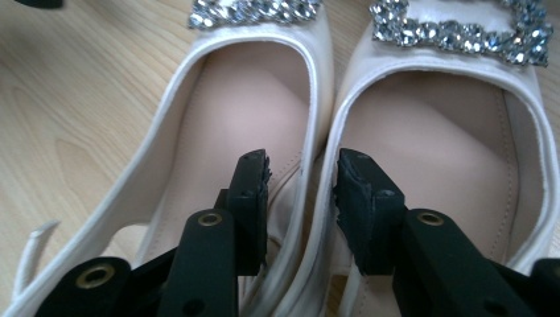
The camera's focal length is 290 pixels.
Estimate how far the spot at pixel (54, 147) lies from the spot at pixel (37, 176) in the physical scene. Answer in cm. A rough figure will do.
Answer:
The spot at pixel (37, 176) and the spot at pixel (54, 147) are 2 centimetres apart.
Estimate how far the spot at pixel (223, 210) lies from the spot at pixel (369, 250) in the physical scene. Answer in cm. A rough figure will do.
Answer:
The spot at pixel (369, 250) and the spot at pixel (223, 210) are 4 centimetres apart.
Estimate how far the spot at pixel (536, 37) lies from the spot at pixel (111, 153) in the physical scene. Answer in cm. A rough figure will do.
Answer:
The spot at pixel (111, 153) and the spot at pixel (536, 37) are 21 centimetres apart.
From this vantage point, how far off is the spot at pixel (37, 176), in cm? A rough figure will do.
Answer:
From the lens, the spot at pixel (37, 176) is about 18 centimetres away.
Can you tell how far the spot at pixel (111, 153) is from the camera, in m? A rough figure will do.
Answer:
From the viewpoint of this photo, the spot at pixel (111, 153) is 0.17 metres away.
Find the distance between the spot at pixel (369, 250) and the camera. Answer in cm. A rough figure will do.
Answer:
From the lens, the spot at pixel (369, 250) is about 8 centimetres away.
